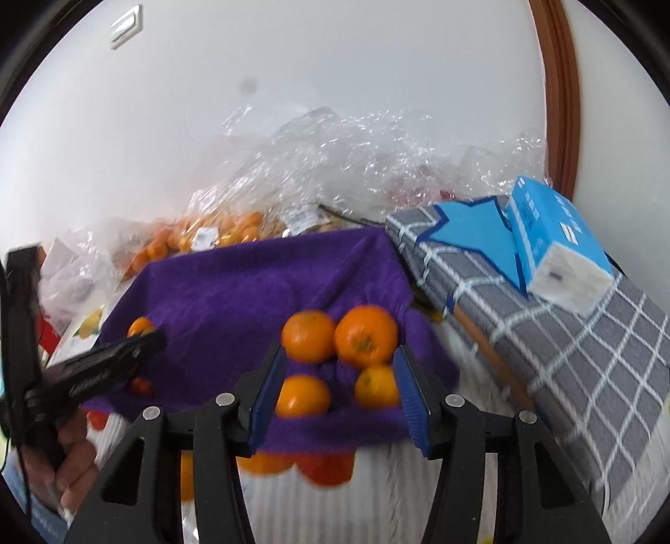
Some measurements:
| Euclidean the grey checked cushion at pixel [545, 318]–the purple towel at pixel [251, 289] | 11.1 in |
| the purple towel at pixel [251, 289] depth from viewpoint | 10.7 in |
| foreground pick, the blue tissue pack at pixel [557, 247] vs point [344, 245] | the blue tissue pack at pixel [557, 247] |
